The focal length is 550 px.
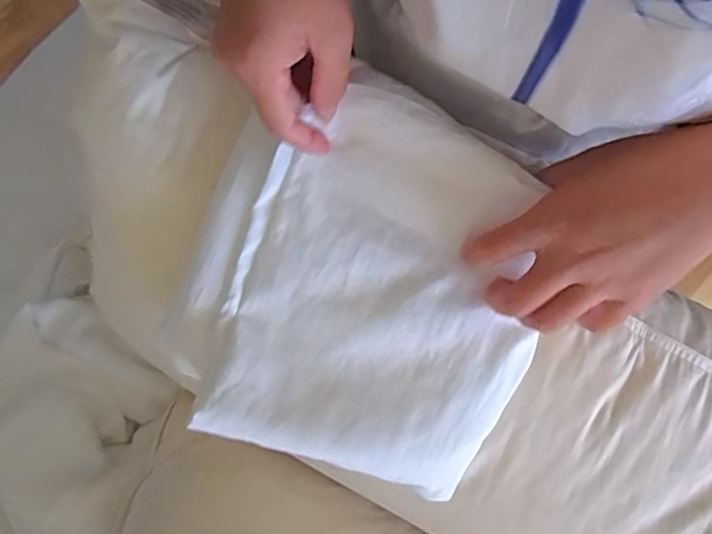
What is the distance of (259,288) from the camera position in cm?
34.5

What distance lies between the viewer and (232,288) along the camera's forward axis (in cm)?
34.4

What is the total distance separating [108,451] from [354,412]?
13.67 inches

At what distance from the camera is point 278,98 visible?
28.3cm

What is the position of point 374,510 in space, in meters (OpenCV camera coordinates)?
(0.017, 0.225, 0.510)

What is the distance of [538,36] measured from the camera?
0.217 m

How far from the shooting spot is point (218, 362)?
1.117ft

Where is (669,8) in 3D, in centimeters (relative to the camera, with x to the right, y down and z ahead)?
(9.6, -7.9, 17.2)

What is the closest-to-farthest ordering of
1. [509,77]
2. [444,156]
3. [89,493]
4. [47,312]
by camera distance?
[509,77], [444,156], [89,493], [47,312]

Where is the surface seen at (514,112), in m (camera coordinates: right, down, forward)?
(0.089, -0.087, 0.314)

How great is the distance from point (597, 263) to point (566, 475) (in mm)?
173

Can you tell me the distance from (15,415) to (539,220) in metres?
0.520

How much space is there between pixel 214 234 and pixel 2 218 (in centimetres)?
50.6

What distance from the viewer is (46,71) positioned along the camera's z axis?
70.6 cm

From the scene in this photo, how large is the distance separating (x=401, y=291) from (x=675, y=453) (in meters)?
0.213

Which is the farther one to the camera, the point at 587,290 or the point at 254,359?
the point at 254,359

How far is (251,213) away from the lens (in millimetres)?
338

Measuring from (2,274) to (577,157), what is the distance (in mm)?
696

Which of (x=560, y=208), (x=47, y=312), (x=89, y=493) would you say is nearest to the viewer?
(x=560, y=208)

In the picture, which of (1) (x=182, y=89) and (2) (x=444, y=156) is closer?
(2) (x=444, y=156)

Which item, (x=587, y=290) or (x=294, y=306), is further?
(x=294, y=306)

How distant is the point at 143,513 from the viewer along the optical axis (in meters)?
0.455

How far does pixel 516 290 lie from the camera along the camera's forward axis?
0.309 meters
